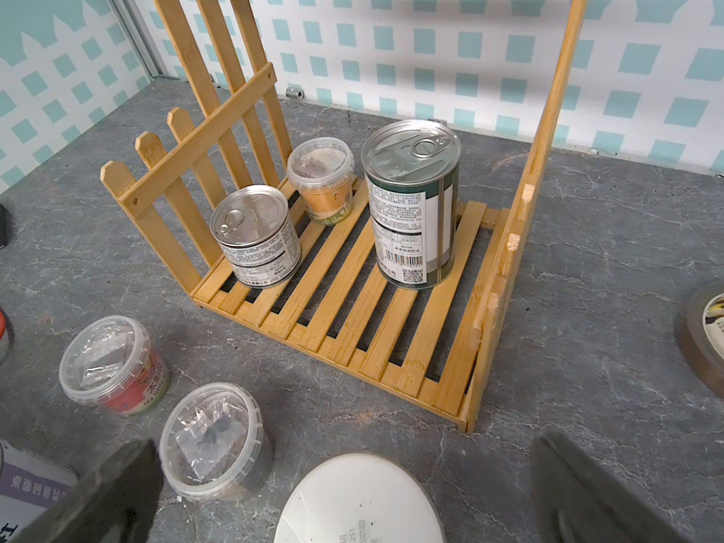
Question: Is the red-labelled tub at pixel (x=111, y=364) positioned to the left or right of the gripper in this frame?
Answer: Left

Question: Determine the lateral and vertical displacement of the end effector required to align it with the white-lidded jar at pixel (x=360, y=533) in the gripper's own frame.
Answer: Right 1 cm / down 12 cm

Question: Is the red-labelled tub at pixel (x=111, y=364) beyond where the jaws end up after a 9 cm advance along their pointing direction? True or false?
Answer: True

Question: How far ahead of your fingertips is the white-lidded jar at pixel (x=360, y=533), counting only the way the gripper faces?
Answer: 5 cm

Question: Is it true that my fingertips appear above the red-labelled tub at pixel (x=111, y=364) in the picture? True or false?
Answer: False

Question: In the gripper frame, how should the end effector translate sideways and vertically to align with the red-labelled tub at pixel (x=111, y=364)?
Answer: Left 19 cm / down 14 cm

